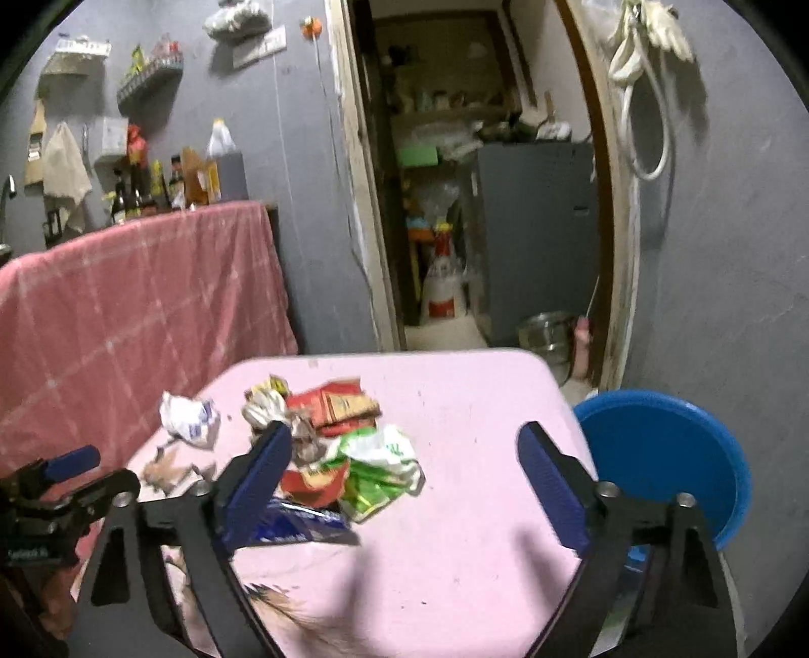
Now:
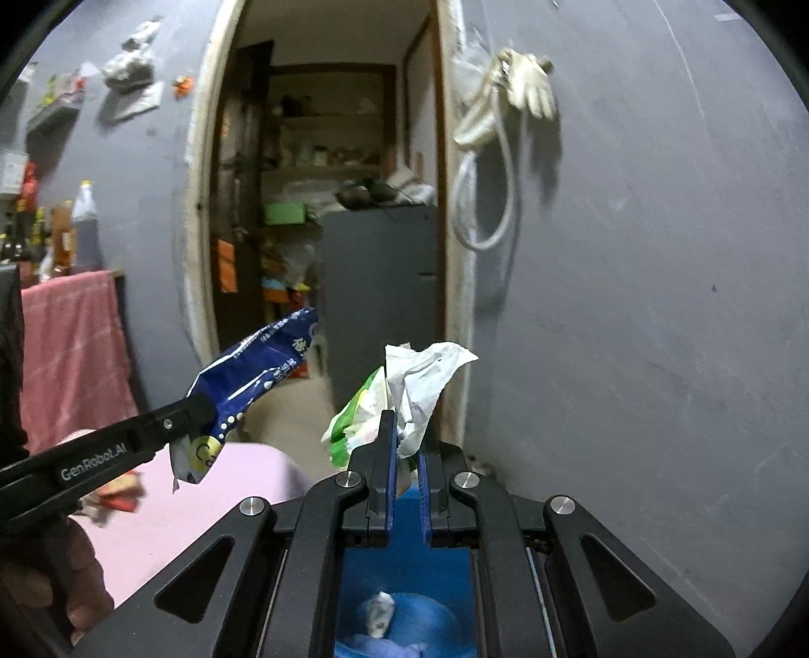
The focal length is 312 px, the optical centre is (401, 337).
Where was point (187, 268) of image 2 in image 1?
[355, 194]
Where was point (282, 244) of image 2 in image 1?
[417, 186]
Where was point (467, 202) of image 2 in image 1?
[626, 135]
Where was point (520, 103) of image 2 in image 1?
[665, 43]
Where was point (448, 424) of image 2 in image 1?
[612, 358]
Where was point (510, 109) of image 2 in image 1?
[650, 49]
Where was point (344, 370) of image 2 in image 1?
[504, 305]
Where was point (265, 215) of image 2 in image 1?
[397, 158]
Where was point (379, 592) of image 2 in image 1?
hidden
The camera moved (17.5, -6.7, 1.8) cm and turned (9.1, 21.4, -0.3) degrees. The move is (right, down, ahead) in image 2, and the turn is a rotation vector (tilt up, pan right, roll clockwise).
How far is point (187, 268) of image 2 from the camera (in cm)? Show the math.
Match in image 1: (355, 194)
Lens distortion: too large to triangulate
Estimated depth ≈ 64.3 cm
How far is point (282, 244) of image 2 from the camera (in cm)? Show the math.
Match in image 1: (417, 186)
Lens distortion: too large to triangulate
Estimated depth ≈ 177.7 cm
